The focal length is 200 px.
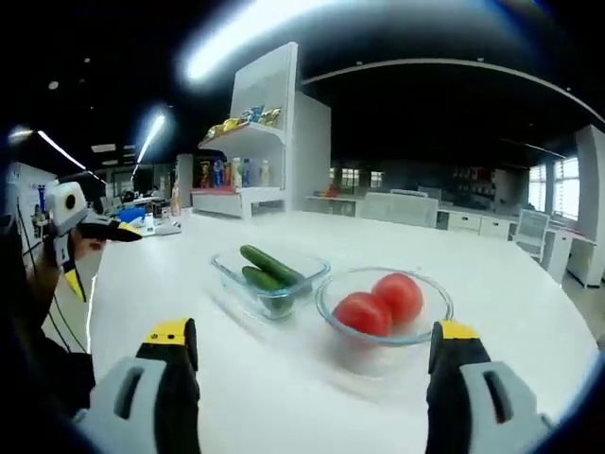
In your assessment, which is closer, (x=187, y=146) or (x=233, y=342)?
(x=233, y=342)

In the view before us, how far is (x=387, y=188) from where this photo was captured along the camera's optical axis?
11.367 feet

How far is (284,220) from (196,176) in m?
6.256

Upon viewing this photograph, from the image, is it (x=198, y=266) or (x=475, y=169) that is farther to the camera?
(x=475, y=169)

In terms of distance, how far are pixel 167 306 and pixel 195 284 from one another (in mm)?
90

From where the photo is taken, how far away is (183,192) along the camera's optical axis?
554.4cm

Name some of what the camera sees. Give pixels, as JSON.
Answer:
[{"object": "round glass bowl", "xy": [416, 326]}]

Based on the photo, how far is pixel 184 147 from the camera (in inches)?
186.81

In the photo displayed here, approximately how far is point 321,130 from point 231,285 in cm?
369.6

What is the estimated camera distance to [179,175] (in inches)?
208.11

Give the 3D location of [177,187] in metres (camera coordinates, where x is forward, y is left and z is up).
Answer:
(1.128, 0.939, 0.279)

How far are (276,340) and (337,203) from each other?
275.9cm

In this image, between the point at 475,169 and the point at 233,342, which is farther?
the point at 475,169

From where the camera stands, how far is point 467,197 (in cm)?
268.6

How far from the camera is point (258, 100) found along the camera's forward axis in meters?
1.262

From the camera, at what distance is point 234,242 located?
0.622 m

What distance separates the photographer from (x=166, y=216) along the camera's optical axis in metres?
1.003

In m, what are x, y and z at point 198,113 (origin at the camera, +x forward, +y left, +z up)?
(3.507, 2.648, 2.674)
